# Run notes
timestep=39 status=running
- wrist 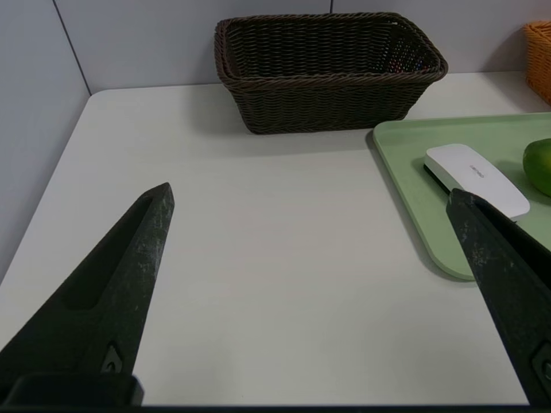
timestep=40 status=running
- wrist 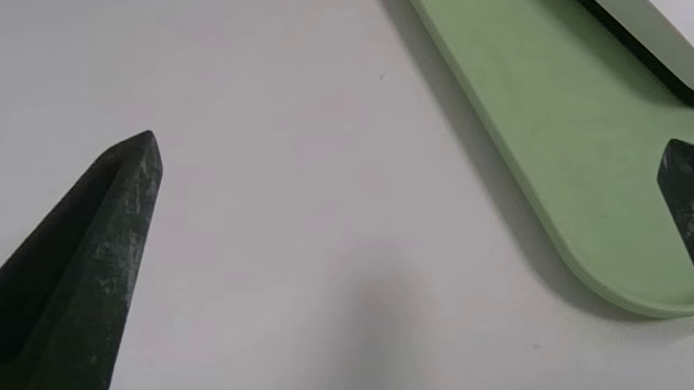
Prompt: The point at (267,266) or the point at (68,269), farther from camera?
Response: The point at (267,266).

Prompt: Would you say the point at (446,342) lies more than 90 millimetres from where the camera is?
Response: Yes.

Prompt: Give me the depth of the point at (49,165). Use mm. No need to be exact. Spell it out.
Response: Two hundred twenty-eight millimetres.

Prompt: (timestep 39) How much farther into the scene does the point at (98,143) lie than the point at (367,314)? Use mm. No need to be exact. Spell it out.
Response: One hundred eighty-six millimetres.

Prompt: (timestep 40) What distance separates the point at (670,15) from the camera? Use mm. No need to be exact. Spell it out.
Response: Two hundred thirteen millimetres.

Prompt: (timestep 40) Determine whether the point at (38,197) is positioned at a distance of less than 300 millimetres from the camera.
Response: Yes.

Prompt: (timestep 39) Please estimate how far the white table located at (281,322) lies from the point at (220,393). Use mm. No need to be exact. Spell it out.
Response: Seventy-eight millimetres.

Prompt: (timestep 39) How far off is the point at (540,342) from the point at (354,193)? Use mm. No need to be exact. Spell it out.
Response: Three hundred seventy-four millimetres.

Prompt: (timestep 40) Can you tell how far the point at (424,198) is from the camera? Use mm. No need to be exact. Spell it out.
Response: Two hundred twenty-two millimetres.

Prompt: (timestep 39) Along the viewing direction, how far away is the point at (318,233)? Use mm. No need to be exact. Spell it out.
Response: Four hundred three millimetres.

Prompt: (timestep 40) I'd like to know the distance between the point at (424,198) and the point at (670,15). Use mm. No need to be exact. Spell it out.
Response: Ninety-nine millimetres.

